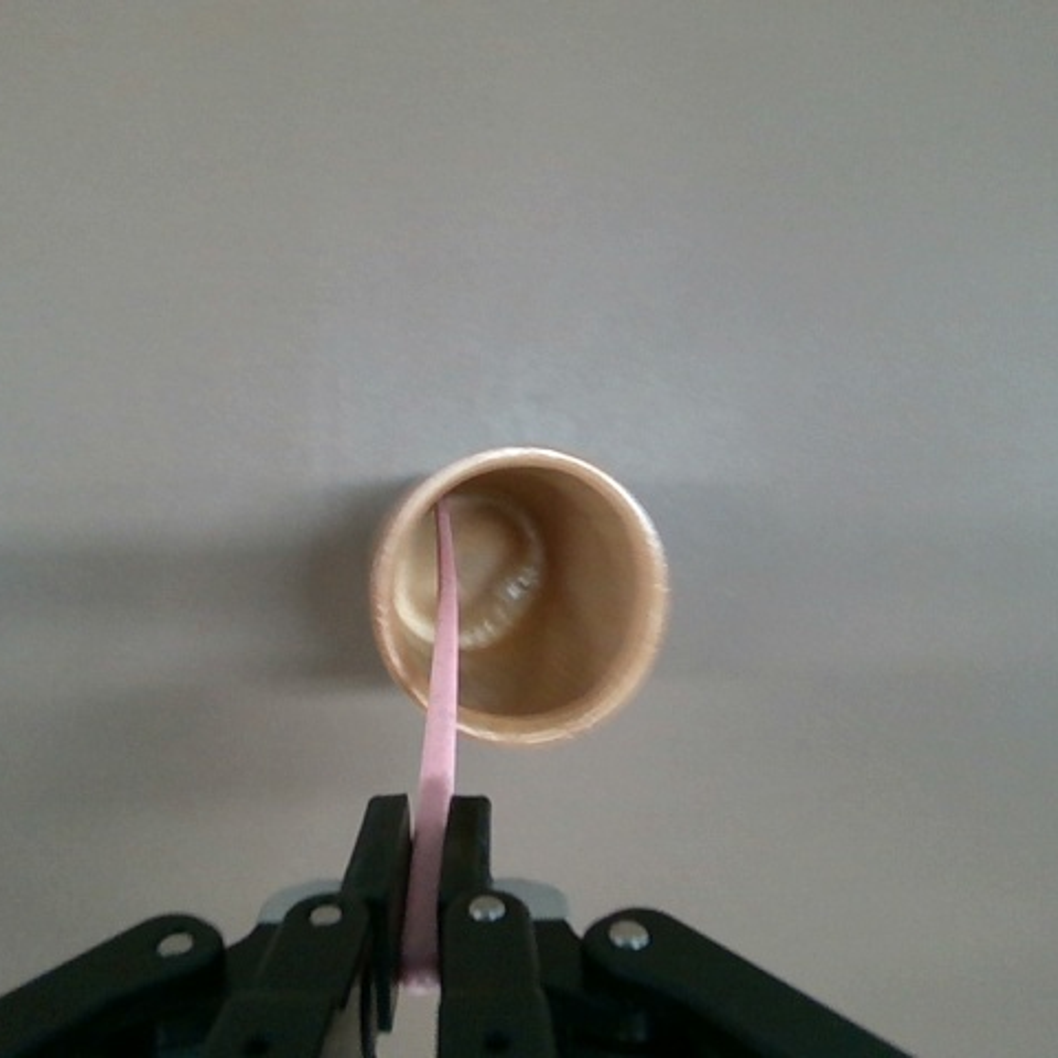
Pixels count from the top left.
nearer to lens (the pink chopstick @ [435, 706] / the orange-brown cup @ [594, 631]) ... The pink chopstick.
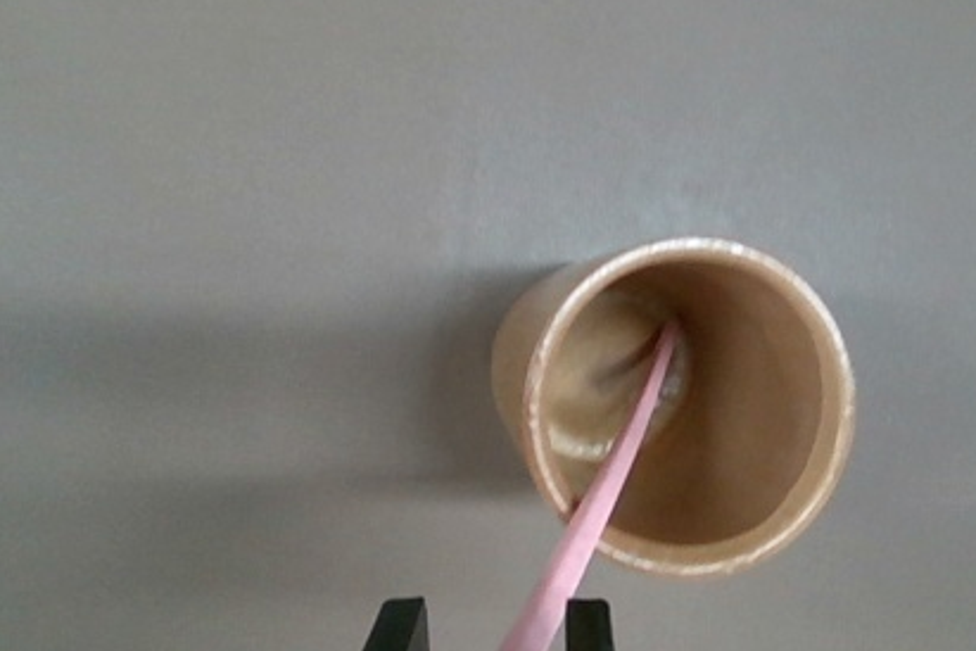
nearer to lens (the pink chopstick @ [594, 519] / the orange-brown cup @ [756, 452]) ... The pink chopstick.
